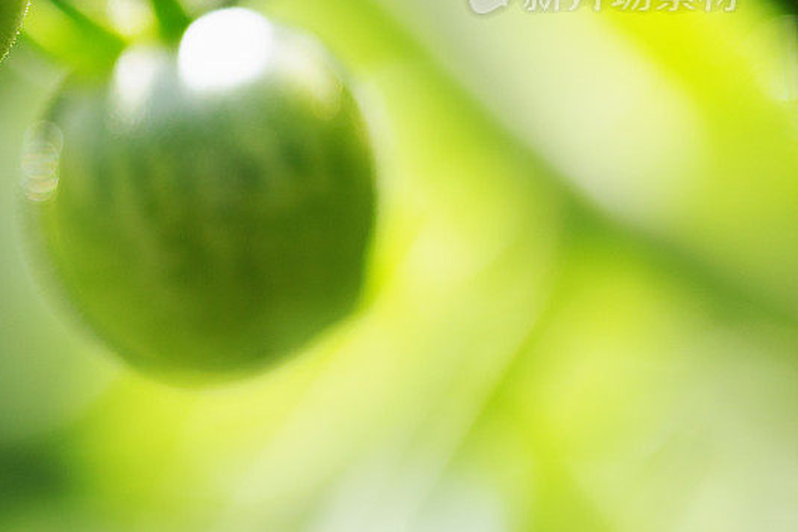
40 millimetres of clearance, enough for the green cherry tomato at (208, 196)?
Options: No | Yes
Yes
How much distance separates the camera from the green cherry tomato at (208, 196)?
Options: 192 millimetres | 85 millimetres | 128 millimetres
128 millimetres
